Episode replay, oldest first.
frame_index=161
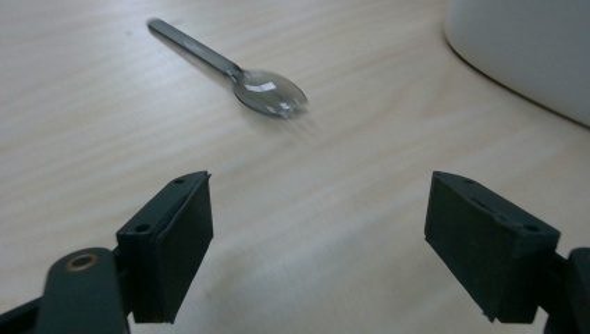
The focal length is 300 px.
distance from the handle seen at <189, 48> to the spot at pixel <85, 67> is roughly 6.3 centimetres
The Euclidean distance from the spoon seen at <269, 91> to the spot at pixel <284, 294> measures 11.1 centimetres.
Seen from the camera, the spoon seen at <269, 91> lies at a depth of 17.5 centimetres.
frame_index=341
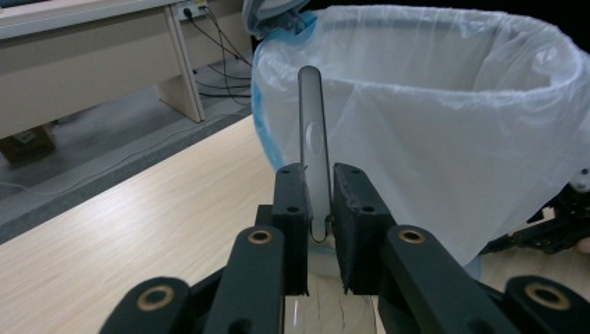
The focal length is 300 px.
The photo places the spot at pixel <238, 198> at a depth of 44.4 centimetres.
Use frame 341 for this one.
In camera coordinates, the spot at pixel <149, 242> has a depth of 38.9 centimetres.
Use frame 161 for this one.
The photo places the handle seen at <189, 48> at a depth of 19.3 centimetres.
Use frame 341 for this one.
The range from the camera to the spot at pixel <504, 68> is 24.7 centimetres.
